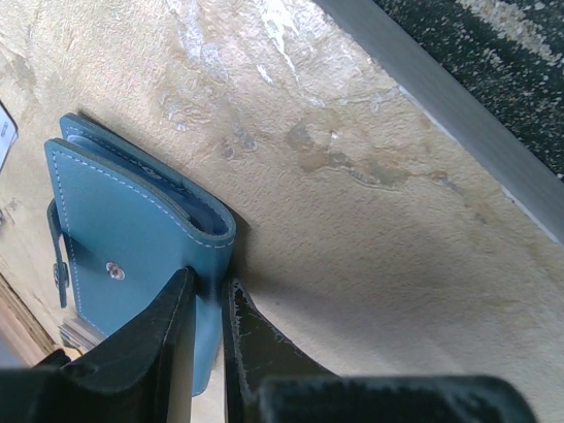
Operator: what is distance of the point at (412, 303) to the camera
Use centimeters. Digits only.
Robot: 11.0
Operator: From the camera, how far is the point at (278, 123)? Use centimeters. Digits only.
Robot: 10.4
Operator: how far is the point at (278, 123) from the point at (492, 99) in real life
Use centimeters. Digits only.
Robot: 4.4
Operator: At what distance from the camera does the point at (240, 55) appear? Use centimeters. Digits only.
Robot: 10.0
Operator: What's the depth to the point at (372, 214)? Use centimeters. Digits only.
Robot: 10.3
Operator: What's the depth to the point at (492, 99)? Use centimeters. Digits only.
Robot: 9.2
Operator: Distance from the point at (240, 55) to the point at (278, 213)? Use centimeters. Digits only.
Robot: 4.2
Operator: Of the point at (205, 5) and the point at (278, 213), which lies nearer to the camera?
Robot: point at (205, 5)
